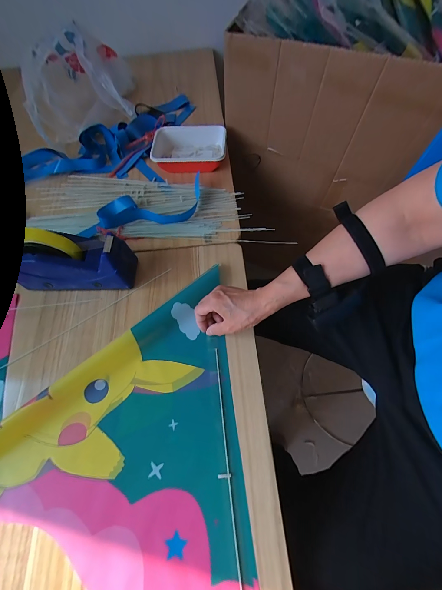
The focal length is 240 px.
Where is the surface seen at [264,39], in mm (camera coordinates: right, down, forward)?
(78, -460, 437)

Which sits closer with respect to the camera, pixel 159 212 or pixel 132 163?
pixel 159 212

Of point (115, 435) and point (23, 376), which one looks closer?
point (115, 435)

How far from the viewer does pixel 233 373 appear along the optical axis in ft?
1.259

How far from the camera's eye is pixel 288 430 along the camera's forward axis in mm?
795

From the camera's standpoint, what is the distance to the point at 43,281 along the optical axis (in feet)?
1.402

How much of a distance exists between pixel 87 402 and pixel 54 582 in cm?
20.1

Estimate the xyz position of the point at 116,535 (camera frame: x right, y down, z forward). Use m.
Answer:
(-0.133, 0.306, 0.309)

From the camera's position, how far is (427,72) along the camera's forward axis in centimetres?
38.2

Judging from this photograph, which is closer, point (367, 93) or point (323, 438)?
point (367, 93)

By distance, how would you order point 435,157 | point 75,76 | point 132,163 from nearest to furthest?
point 435,157
point 132,163
point 75,76

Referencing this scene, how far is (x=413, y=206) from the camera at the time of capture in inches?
9.65

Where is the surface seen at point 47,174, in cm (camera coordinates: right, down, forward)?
(-41.4, -29.0, 58.2)

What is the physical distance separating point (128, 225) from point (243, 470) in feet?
1.566

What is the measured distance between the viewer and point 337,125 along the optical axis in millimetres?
470

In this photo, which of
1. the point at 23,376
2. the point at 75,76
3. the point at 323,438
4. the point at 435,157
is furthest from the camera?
the point at 323,438

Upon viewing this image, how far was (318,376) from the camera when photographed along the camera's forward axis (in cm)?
90.0

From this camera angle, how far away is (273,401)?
0.830 meters

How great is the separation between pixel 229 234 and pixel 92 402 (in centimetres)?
37.7

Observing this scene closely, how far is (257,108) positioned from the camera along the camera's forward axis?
1.778 ft

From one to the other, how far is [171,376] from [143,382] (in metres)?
0.045

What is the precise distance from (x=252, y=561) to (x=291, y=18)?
2.741 feet

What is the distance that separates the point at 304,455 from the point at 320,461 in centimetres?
5.1
